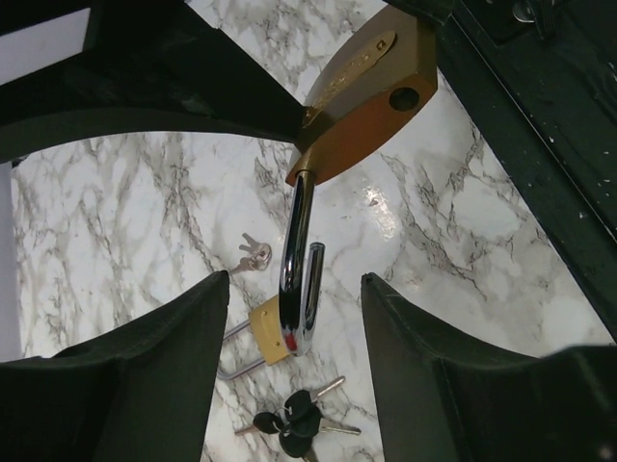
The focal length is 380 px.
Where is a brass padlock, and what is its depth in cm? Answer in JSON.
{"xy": [378, 81], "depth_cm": 11.2}
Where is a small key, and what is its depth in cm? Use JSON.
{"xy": [313, 423], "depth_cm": 33.0}
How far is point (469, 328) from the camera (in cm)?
29.6
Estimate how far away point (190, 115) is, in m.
0.14
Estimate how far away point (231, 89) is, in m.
0.15
